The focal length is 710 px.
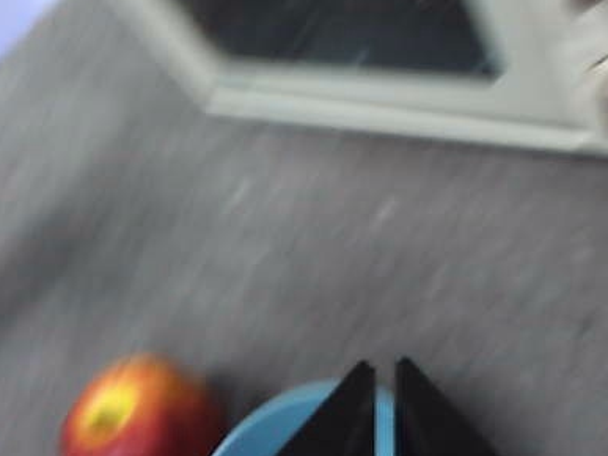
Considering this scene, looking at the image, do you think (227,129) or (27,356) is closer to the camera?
(27,356)

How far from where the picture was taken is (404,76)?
398 millimetres

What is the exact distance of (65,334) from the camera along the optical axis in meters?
0.509

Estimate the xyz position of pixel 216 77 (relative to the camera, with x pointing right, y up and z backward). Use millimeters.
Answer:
(-63, 108, -519)

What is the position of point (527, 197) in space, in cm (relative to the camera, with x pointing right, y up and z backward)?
(12.6, 1.7, -39.2)

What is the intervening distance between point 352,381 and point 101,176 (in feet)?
1.743

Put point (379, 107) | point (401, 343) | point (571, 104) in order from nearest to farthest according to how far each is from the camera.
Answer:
point (571, 104)
point (401, 343)
point (379, 107)

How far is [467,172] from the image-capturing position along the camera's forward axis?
0.425 meters

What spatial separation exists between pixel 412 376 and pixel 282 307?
12.58 inches

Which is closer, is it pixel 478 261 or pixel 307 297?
pixel 478 261

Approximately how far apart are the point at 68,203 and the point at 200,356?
236 mm

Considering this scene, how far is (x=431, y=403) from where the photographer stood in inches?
4.05

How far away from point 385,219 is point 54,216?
30.6cm

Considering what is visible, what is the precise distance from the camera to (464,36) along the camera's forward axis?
1.125 feet

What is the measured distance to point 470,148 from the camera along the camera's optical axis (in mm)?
436

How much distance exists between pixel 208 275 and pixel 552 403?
243 millimetres

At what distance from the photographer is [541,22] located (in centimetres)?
30.6

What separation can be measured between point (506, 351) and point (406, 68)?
164mm

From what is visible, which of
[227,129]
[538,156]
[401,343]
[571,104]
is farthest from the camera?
[227,129]

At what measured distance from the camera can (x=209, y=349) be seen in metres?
0.437

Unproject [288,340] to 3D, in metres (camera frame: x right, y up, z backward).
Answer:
(-0.009, -0.065, -0.413)

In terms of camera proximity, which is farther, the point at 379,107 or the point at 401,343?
the point at 379,107

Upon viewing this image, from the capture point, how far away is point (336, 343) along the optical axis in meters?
0.394
